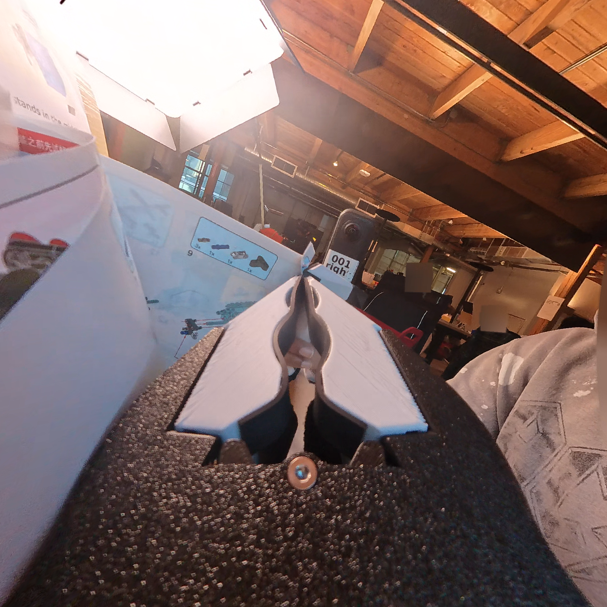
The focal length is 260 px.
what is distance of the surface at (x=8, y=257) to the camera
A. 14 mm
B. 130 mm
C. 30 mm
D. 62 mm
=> D
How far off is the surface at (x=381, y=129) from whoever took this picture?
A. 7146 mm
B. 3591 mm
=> B
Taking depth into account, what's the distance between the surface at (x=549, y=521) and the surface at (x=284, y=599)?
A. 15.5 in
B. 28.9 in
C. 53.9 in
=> A
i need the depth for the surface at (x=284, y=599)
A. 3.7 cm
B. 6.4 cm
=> A
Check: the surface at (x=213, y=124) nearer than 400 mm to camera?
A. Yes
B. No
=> B
